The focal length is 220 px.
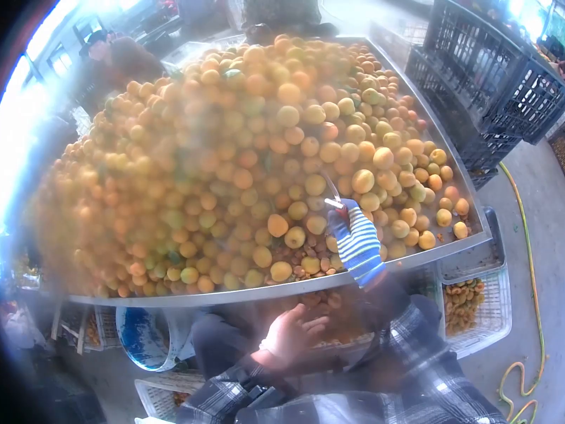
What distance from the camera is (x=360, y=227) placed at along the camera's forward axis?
12.47 inches

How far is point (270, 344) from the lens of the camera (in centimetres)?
33.0

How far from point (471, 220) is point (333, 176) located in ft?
1.30

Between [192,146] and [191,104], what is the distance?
0.349 ft

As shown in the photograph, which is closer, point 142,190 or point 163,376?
point 142,190

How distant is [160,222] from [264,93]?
15.97 inches

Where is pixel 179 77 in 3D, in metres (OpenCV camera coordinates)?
(-0.279, -0.344, 0.435)

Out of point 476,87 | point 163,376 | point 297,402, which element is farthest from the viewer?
point 163,376

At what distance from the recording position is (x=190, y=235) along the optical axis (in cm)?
51.3

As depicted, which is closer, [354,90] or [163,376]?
[354,90]

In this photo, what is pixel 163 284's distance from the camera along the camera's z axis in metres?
0.50

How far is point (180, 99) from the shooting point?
450 mm

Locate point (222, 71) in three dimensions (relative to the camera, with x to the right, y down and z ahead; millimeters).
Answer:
(-157, -336, 433)

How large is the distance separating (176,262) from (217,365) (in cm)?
26.4

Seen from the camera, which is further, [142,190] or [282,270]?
[142,190]

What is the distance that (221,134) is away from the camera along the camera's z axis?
464 millimetres

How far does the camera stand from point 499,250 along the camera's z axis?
48.0 centimetres

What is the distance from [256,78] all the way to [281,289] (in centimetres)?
45.4

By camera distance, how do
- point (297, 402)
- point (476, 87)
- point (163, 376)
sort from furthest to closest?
point (163, 376) > point (476, 87) > point (297, 402)

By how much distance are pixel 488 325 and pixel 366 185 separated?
31.92 inches

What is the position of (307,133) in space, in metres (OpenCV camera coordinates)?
(0.050, -0.167, 0.439)

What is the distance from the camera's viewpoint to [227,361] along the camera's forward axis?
0.35 meters

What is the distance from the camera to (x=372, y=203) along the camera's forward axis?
0.41 m
